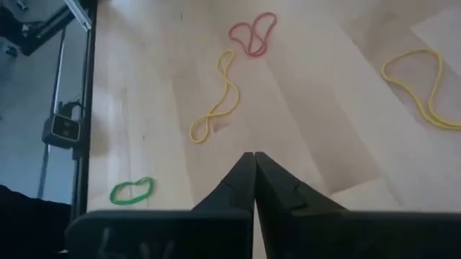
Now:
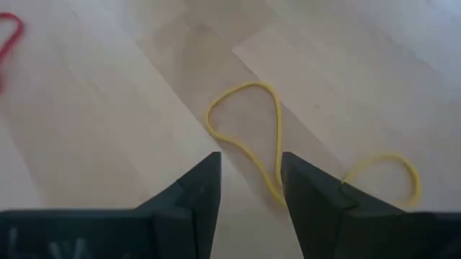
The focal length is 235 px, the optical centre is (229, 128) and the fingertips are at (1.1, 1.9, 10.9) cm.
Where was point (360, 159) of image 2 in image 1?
out of view
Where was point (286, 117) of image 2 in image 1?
[445, 71]
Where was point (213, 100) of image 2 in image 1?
[390, 59]
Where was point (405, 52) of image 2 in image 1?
out of view
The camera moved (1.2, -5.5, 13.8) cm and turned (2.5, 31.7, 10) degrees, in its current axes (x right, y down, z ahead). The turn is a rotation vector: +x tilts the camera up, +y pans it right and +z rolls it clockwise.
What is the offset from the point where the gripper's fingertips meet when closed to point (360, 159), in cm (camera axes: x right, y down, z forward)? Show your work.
Same point in image 1: out of view, so can't triangulate
Estimated depth ≈ 13.1 cm
Right of the camera = (x - centre x) · depth / focal length = (360 - 229) · 13.1 / 235 = 7.3 cm
Down from the camera = (y - centre y) · depth / focal length = (159 - 128) · 13.1 / 235 = 1.7 cm
From the fingertips = (right, down, depth) - fingertips = (7.3, 1.7, 13.1) - (1.1, 1.9, 10.9) = (6.2, -0.2, 2.2) cm
Is that point where the fingertips would close? no
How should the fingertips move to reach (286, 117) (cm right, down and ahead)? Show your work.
Same point in image 1: (445, 71)
Lens distortion: small
With the camera's turn undone = (445, 71) rotated by (-2.5, -31.7, -10) degrees = (266, 77)
Parallax in y = 77 - 117 = -40 px
Pixels from centre = 77 - 128 = -51 px
Depth = (focal length · move down - pixels from centre · move ahead) / parallax = (235 · (-5.5) - (-51) · 13.8) / (-40) = (-1292.5 - (-703.8)) / (-40) = -588.7 / (-40) = 14.7 cm
Right of the camera = (x - centre x) · depth / focal length = (286 - 229) · 14.7 / 235 = 3.6 cm
Down from the camera = (y - centre y) · depth / focal length = (117 - 128) · 14.7 / 235 = -0.7 cm
From the fingertips = (right, down, depth) - fingertips = (3.6, -0.7, 14.7) - (1.1, 1.9, 10.9) = (2.5, -2.6, 3.8) cm
Is that point where the fingertips would close? no
